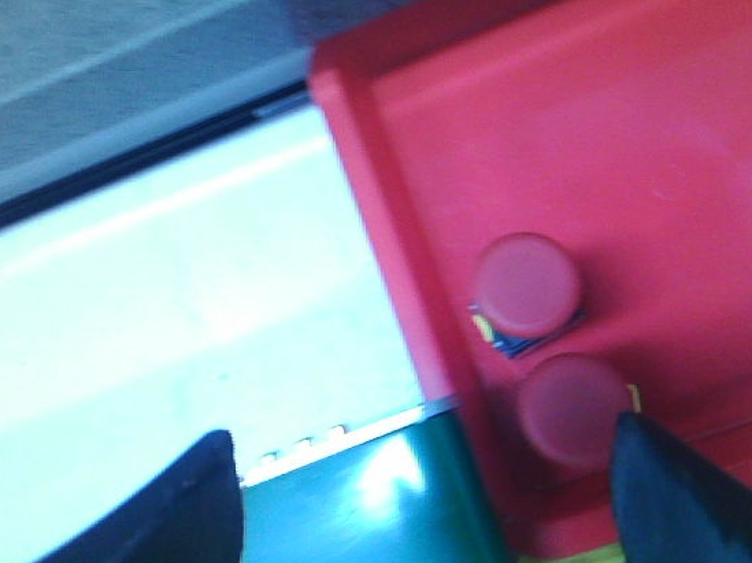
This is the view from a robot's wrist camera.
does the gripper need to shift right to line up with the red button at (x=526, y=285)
yes
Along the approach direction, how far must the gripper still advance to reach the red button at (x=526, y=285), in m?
0.113
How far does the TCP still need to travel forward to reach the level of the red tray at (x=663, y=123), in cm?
20.5
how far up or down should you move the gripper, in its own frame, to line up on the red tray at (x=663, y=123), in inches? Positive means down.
-1.4
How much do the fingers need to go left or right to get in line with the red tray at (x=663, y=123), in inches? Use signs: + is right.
+4.2
